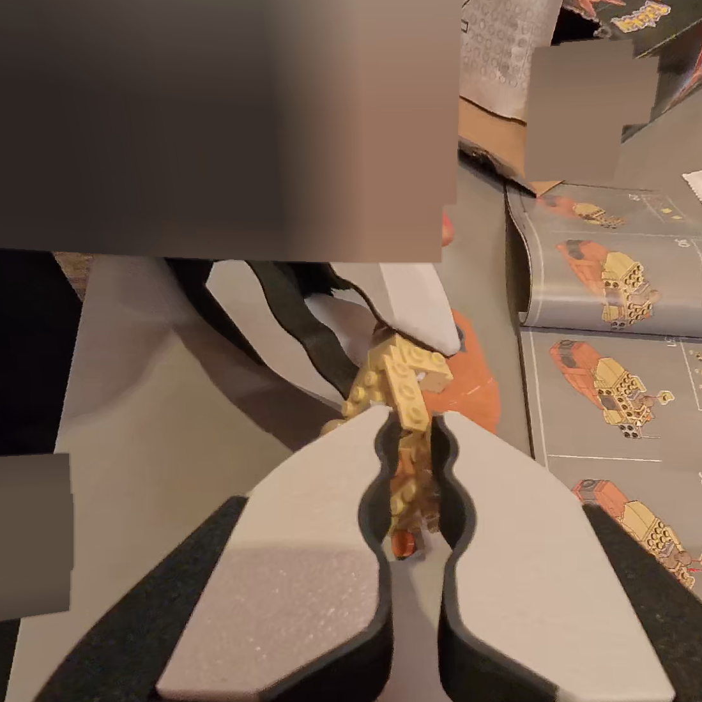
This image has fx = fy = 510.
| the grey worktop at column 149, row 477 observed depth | 10 inches |
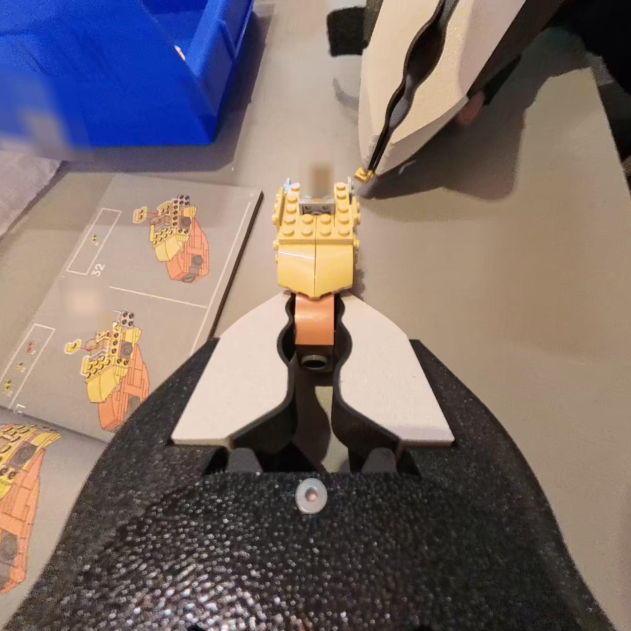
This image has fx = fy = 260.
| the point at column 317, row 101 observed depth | 9 inches |
